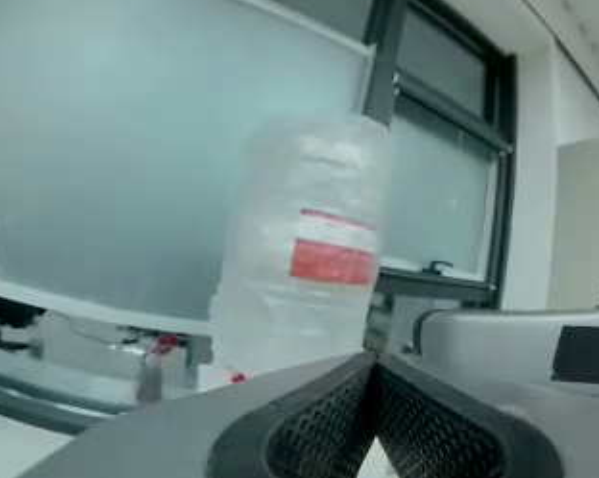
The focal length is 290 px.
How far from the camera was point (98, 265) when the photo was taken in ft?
2.789

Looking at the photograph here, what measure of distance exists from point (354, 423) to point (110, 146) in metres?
1.019

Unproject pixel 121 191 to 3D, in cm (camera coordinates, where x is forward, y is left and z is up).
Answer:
(85.8, 55.1, 13.6)

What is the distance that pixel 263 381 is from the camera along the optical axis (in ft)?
0.306

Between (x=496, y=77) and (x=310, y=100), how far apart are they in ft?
4.354

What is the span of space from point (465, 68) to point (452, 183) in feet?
2.637

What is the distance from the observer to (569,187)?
94.9 cm

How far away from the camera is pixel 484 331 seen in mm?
83

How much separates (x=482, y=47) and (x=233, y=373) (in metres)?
1.994

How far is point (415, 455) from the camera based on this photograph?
7.8 centimetres

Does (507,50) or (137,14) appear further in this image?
(507,50)

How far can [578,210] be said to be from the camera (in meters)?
0.898

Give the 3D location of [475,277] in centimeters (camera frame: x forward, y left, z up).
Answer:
(127.4, -86.4, -21.0)

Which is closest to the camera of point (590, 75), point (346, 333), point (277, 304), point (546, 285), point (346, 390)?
point (346, 390)

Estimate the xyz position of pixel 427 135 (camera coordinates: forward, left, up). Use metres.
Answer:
(1.156, -0.559, 0.466)

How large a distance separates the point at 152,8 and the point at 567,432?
1.286 metres

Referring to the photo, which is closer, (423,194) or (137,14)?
(137,14)

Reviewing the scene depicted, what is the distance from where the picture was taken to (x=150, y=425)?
0.069 m

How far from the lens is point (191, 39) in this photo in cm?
87.2

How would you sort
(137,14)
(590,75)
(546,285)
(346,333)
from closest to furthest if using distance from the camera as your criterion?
1. (346,333)
2. (137,14)
3. (546,285)
4. (590,75)

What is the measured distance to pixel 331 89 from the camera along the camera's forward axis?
1.037 m

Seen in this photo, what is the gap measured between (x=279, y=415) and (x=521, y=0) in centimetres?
194.5
